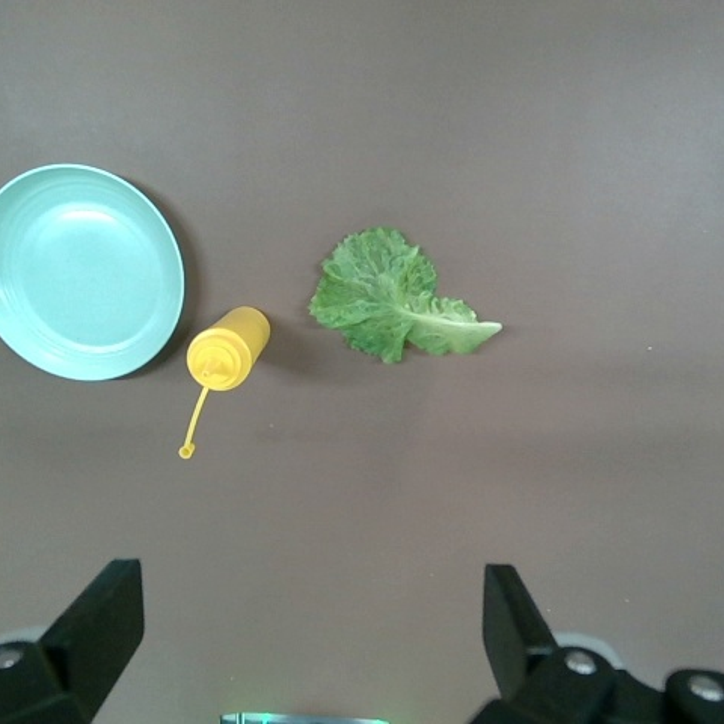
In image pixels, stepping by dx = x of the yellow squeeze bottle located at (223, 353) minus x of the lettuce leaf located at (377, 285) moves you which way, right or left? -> left
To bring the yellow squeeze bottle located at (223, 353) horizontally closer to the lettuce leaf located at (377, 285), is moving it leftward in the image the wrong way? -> yes
